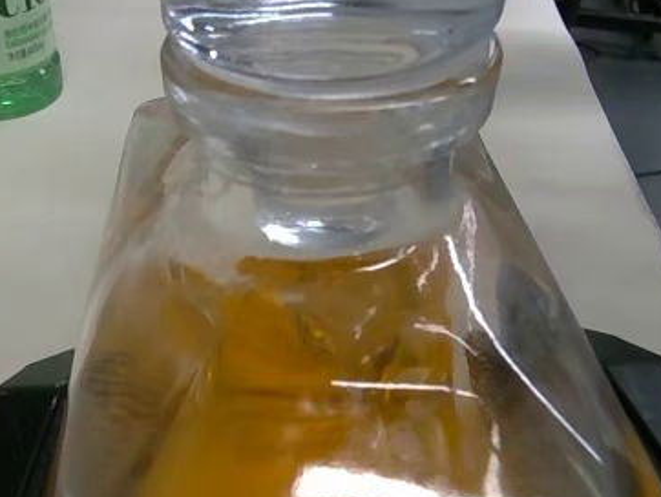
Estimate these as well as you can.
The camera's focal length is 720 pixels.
Tell me how far into the scene the spot at <46, 455> sits, measured from the camera. Roughly is fine. Spell it out. Answer: six centimetres
Find out if the spot at <61, 404> is farther than 8 centimetres from the camera Answer: no
How much distance separates the camera from the spot at <650, 362>? Roughly is fine. Spell it out. Answer: seven centimetres
Which is the more faraway one, the spot at <641, 335> or the spot at <587, 88>? Answer: the spot at <587, 88>
How much distance separates the camera from the spot at <574, 139>? Roughly is fine. Spell it out. Answer: thirty-four centimetres
What distance is the spot at <594, 117> from the camera at? Roughly is fine. Spell it out. Answer: thirty-six centimetres
